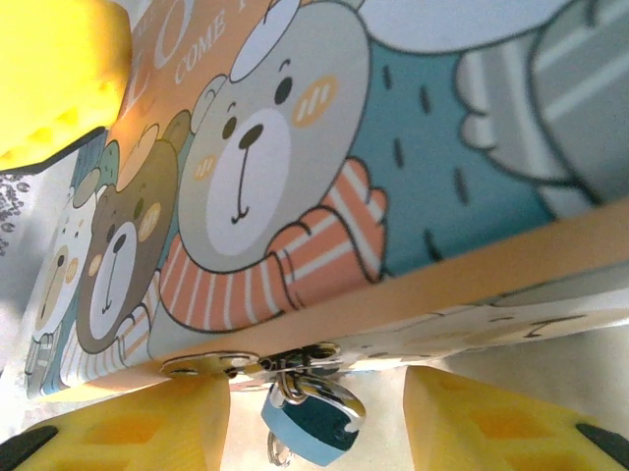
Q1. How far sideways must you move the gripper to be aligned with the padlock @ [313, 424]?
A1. Around 0.1 cm left.

